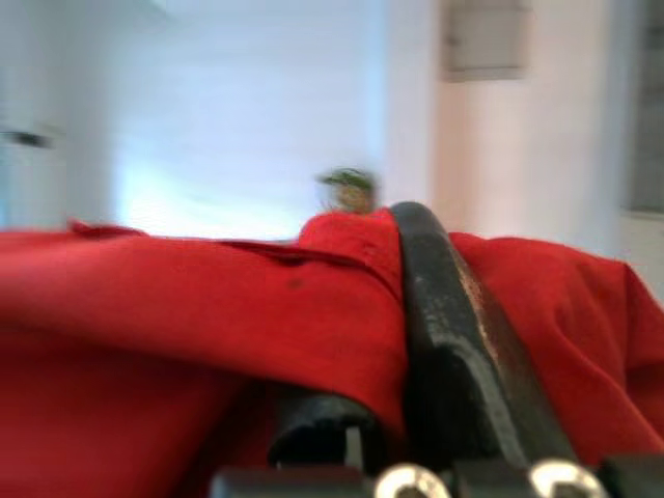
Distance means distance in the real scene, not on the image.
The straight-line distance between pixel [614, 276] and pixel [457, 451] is 4 centimeters.
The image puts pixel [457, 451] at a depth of 7 centimeters.
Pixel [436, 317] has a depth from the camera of 7 centimeters.
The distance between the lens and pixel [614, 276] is 8 centimeters.
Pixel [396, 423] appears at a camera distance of 7 centimeters.
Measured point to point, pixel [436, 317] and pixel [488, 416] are 2 centimeters apart.
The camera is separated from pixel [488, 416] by 7 centimeters.
